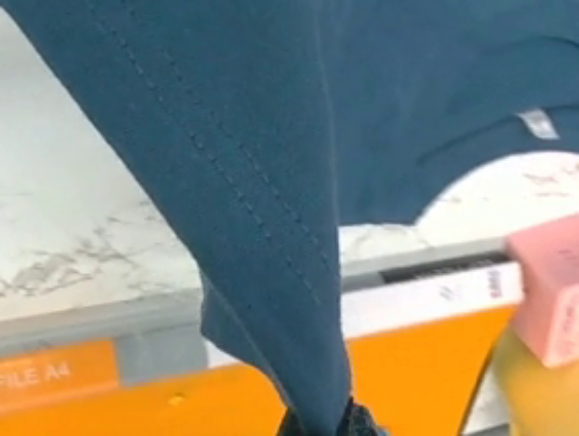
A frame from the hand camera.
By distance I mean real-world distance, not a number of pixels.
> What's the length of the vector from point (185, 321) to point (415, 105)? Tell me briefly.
The 3D distance between point (185, 321) and point (415, 105) comes to 14.6 cm.
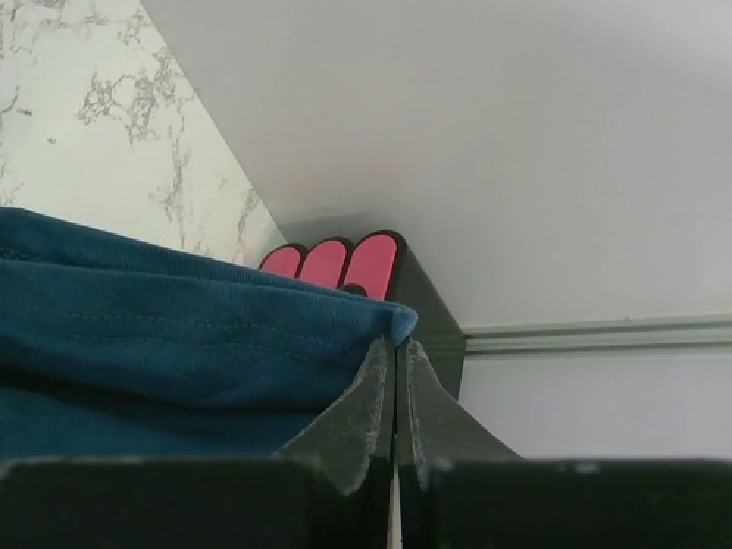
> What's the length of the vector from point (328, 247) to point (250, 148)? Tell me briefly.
The 3D distance between point (328, 247) and point (250, 148) comes to 13.7 cm.
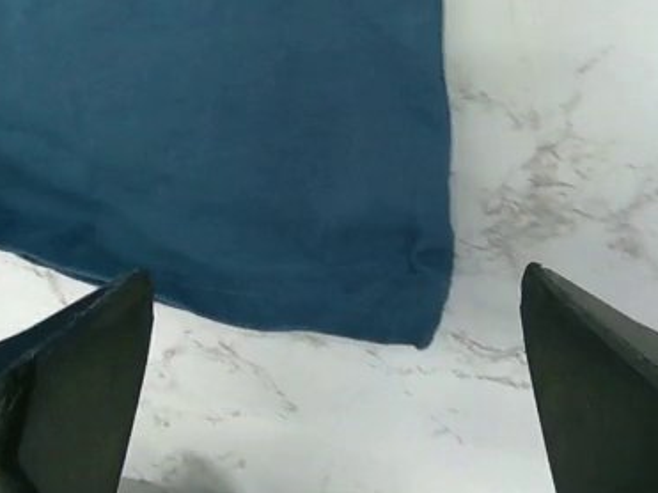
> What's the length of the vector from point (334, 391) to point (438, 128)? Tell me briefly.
The 3D distance between point (334, 391) and point (438, 128) comes to 10.2 cm.
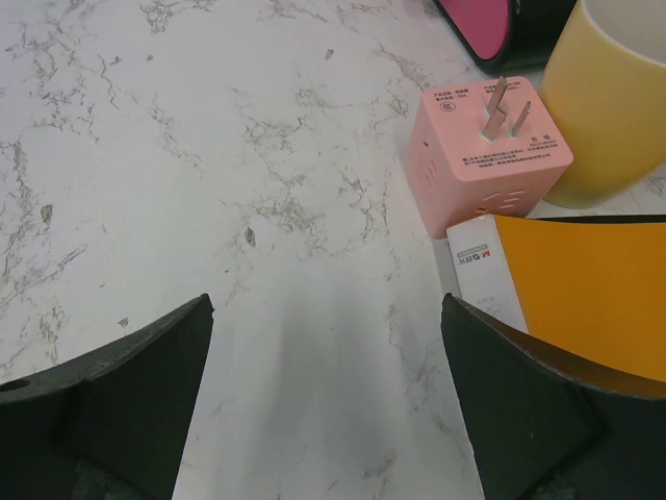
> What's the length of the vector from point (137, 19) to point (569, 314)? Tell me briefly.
The 3D distance between point (137, 19) and point (569, 314) comes to 39.3 cm.
